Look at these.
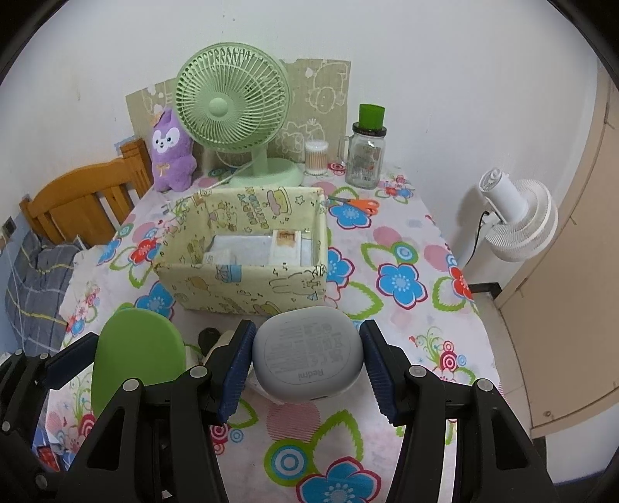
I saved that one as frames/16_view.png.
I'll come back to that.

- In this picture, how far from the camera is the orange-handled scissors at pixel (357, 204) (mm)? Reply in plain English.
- From where the picture was taken, the orange-handled scissors at pixel (357, 204) are about 464 mm away.
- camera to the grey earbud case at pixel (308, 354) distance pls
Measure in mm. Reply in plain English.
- Measured from the camera, the grey earbud case at pixel (308, 354) is 100 mm away.
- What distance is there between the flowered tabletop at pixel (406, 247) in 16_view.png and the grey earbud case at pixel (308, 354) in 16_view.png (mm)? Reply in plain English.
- The direct distance between the flowered tabletop at pixel (406, 247) in 16_view.png and the grey earbud case at pixel (308, 354) in 16_view.png works out to 340 mm.
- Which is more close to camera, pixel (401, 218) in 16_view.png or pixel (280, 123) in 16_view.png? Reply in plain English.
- From the camera's viewpoint, the closer of pixel (401, 218) in 16_view.png and pixel (280, 123) in 16_view.png is pixel (280, 123) in 16_view.png.
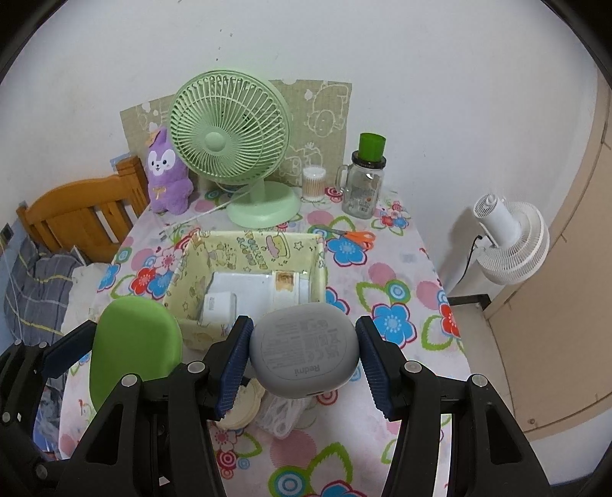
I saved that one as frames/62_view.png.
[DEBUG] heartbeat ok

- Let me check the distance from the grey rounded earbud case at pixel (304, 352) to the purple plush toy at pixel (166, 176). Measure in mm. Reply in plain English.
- As the crow flies, the grey rounded earbud case at pixel (304, 352) to the purple plush toy at pixel (166, 176) is 545 mm.
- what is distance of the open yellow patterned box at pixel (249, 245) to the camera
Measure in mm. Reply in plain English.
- The scene depth at the open yellow patterned box at pixel (249, 245) is 347 mm.
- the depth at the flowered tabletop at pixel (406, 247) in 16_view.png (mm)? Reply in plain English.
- Relative to the camera, the flowered tabletop at pixel (406, 247) in 16_view.png sits at a depth of 386 mm.
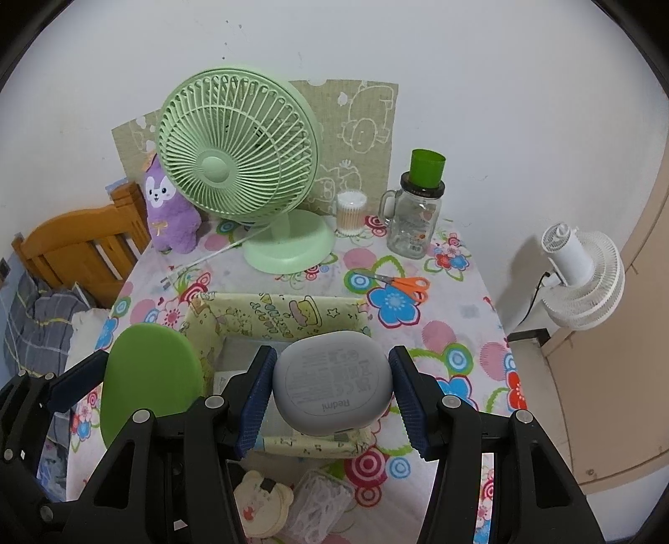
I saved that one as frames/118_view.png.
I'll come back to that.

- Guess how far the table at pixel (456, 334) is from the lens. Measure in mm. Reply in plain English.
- The camera is separated from the table at pixel (456, 334) by 346 mm.
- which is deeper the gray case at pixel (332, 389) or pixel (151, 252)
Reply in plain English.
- In this photo, of the gray case at pixel (332, 389) and pixel (151, 252), the more distant one is pixel (151, 252).
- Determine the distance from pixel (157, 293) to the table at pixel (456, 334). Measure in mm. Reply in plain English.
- The direct distance between pixel (157, 293) and the table at pixel (456, 334) works out to 513 mm.
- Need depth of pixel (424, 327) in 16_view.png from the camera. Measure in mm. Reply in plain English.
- The camera is separated from pixel (424, 327) in 16_view.png by 287 mm.
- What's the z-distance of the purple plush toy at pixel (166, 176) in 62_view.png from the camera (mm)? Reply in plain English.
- The distance between the lens and the purple plush toy at pixel (166, 176) in 62_view.png is 463 mm.
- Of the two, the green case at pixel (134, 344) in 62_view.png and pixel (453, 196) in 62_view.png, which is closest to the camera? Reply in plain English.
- Of the green case at pixel (134, 344) in 62_view.png and pixel (453, 196) in 62_view.png, the shallower in depth is the green case at pixel (134, 344) in 62_view.png.
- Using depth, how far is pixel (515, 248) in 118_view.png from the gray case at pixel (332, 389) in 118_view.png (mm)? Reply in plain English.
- Taking depth into account, pixel (515, 248) in 118_view.png and the gray case at pixel (332, 389) in 118_view.png are 765 mm apart.
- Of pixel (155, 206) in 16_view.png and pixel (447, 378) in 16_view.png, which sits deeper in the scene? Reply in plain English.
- Of the two, pixel (155, 206) in 16_view.png and pixel (447, 378) in 16_view.png, the farther is pixel (155, 206) in 16_view.png.
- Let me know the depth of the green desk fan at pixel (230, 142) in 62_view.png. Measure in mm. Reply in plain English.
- The range from the camera to the green desk fan at pixel (230, 142) in 62_view.png is 309 mm.
